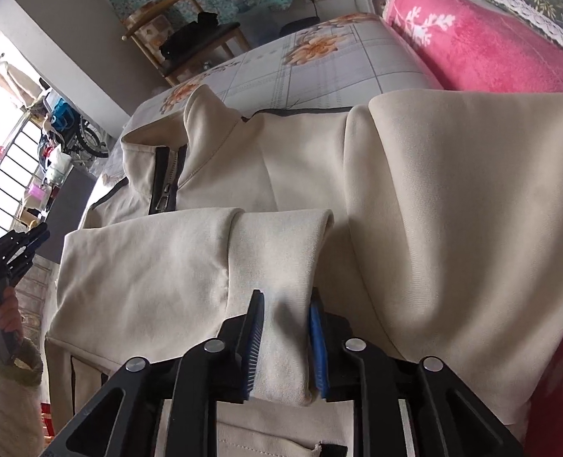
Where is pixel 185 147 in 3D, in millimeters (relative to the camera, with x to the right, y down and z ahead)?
(-111, -94, 267)

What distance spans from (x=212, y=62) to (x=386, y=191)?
168.6 cm

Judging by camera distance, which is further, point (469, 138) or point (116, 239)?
point (116, 239)

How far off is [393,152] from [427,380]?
0.361 ft

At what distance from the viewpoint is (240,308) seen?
12.9cm

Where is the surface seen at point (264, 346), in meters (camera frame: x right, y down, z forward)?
(-0.008, 0.057, 0.112)

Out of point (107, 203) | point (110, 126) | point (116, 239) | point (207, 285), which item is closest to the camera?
point (207, 285)

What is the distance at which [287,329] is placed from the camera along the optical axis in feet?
0.359

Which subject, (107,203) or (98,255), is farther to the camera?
(107,203)

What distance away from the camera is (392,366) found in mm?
64

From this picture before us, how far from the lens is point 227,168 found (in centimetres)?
22.9

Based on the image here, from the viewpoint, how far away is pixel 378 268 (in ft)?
0.404

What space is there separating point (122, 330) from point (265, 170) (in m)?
0.189

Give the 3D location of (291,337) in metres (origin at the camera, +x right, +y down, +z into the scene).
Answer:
(0.005, 0.049, 0.107)

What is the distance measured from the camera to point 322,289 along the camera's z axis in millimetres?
137

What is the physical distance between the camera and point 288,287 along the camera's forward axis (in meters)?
0.117

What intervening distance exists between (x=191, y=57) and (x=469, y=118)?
3.638ft

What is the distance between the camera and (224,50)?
1.244m

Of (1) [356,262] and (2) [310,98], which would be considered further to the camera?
(2) [310,98]

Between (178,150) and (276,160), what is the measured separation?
13.8 cm

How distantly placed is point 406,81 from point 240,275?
0.721 ft

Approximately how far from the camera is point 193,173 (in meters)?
0.243

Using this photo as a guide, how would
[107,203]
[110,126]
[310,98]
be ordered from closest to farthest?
[310,98] < [107,203] < [110,126]
